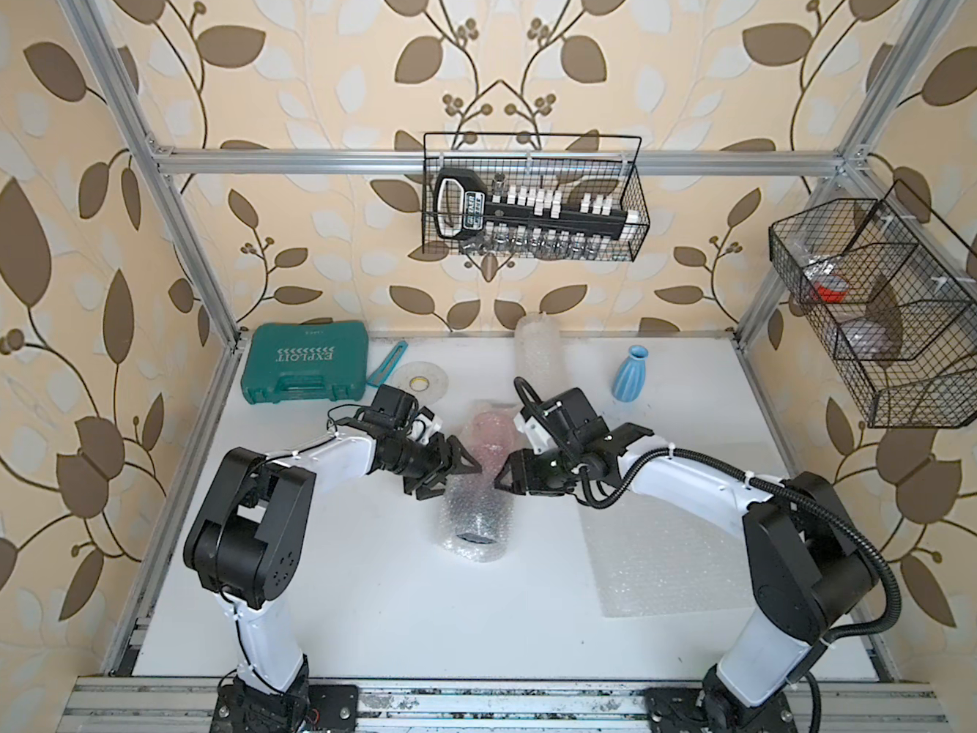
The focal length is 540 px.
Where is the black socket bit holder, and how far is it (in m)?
(465, 205), 0.858 m
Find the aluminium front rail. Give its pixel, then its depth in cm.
(91, 713), 77.1 cm
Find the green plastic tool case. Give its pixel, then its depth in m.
(328, 358), 1.119 m
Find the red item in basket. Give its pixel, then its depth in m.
(832, 297), 0.829 m
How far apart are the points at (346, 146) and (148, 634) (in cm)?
85.4
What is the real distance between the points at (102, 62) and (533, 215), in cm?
68.4
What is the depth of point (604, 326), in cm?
124.9
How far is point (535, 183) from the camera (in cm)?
94.7
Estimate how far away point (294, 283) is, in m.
1.151
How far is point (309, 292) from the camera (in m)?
1.182
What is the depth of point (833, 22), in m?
0.783
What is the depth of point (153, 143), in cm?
91.7
